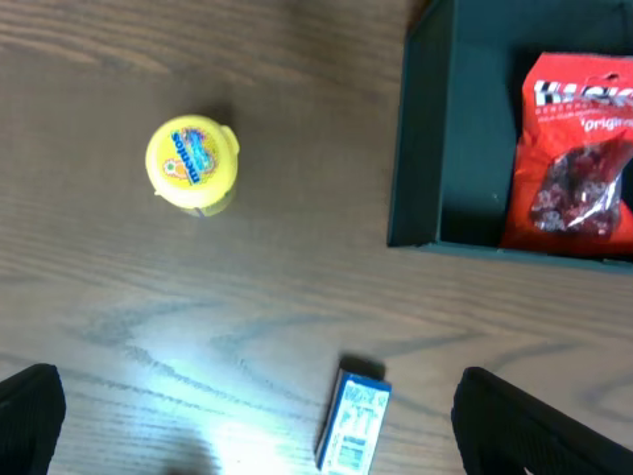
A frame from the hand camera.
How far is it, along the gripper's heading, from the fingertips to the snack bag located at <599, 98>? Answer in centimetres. 25.8cm.
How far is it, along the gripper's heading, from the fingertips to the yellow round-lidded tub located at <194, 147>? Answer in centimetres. 18.4cm.
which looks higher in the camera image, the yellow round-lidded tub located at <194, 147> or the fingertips In the camera image, the yellow round-lidded tub located at <194, 147> appears higher than the fingertips.
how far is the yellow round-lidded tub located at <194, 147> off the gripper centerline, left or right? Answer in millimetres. For the yellow round-lidded tub located at <194, 147>: 35mm left.
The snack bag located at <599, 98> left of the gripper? No.
